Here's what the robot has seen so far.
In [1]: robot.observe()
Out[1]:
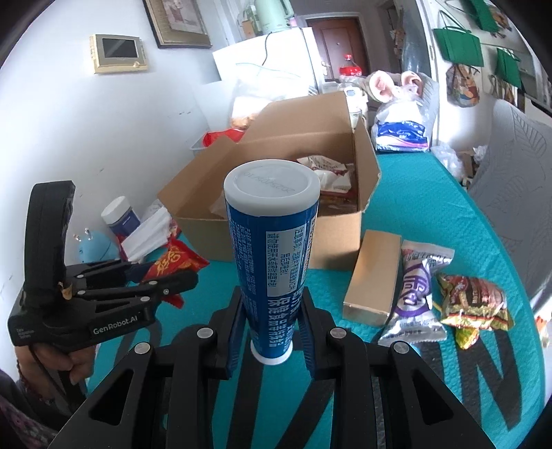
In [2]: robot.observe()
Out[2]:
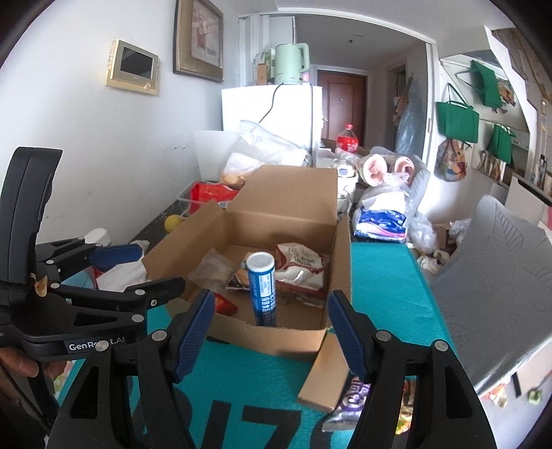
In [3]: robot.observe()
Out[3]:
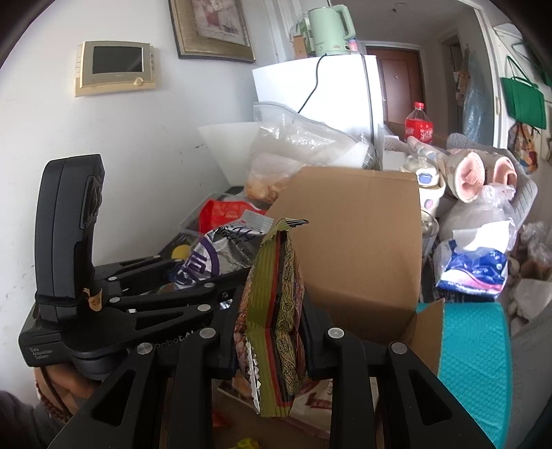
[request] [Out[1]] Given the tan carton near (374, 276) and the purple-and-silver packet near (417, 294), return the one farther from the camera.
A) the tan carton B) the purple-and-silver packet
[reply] A
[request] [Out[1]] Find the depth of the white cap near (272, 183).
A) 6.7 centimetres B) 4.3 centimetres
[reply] A
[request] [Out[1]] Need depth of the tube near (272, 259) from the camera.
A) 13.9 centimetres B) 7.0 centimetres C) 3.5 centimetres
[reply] B
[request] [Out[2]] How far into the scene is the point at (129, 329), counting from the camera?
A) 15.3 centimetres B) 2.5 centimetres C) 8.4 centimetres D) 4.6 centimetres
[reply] C
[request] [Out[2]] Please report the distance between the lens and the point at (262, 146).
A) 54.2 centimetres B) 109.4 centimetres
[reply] A
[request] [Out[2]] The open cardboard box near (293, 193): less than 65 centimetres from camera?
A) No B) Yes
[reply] B
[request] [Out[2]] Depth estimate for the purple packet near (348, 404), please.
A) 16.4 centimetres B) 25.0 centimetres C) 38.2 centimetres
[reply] A
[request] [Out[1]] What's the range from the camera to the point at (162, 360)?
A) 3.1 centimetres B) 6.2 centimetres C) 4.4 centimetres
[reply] B
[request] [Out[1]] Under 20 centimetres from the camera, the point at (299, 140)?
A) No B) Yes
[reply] A
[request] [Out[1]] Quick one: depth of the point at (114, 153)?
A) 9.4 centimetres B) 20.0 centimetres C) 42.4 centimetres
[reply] C
